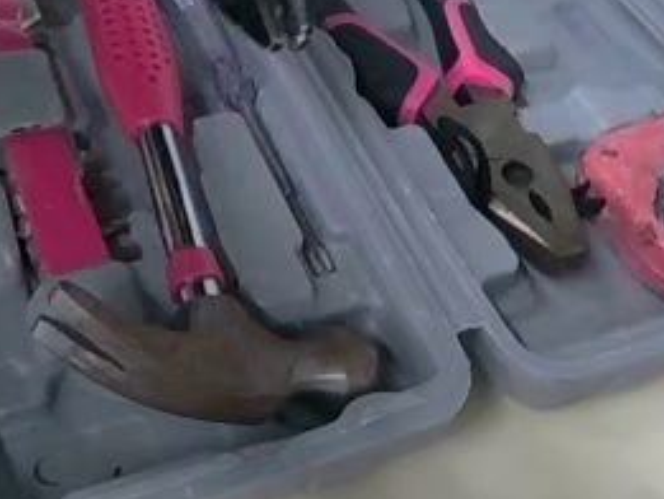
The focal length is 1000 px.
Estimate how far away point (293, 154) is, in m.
0.266
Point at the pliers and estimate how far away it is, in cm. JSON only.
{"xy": [464, 98], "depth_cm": 28.2}
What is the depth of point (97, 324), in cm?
20.5
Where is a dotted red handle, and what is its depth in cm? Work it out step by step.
Pixel: (131, 44)
Edge pixels: (85, 19), (154, 0)
Apparent size = √((154 − 85)² + (19 − 0)²) = 72 px
Actual size ≈ 2.1 cm
Depth = focal length × actual size / apparent size = 1000 × 2.1 / 72 = 29.2 cm
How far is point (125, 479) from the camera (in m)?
0.199
